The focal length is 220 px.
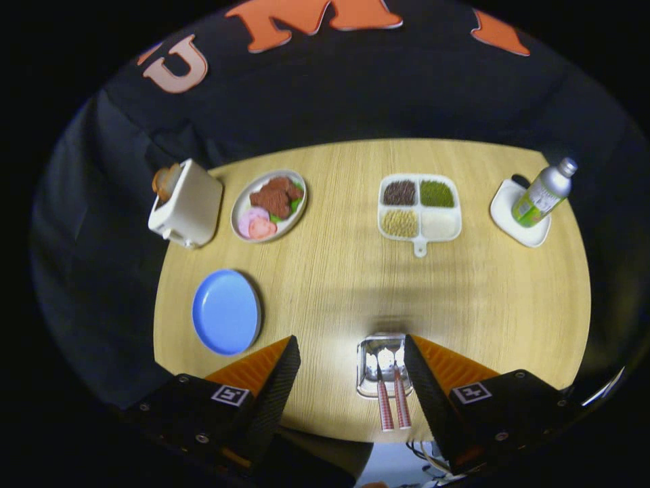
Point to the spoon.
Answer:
(402,405)

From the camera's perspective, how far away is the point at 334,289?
0.378 metres

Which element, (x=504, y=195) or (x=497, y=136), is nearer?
(x=504, y=195)

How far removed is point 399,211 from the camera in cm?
39.4

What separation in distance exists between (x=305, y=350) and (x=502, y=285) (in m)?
0.367

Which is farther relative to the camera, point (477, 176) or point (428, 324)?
point (477, 176)

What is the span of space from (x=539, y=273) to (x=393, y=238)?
0.298 meters

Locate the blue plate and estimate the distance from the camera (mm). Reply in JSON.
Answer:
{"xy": [226, 312], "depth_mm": 424}

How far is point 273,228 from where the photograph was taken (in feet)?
1.543

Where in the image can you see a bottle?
(546, 192)

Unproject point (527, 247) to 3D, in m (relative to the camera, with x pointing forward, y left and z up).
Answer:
(0.285, -0.371, -0.003)

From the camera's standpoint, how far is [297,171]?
21.45 inches

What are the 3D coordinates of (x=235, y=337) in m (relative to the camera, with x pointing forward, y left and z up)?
(0.391, 0.188, -0.213)

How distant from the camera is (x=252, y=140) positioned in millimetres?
765

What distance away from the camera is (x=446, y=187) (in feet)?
1.270

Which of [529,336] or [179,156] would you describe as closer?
[529,336]

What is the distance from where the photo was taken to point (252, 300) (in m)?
0.409

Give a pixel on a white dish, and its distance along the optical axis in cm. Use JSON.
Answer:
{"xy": [509, 224], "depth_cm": 31.3}

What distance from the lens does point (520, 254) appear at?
0.286m

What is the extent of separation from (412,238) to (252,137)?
29.36 inches

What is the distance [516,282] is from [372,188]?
0.355 metres

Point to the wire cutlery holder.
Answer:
(364, 369)

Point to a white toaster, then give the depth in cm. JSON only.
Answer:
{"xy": [187, 203], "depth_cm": 45.2}
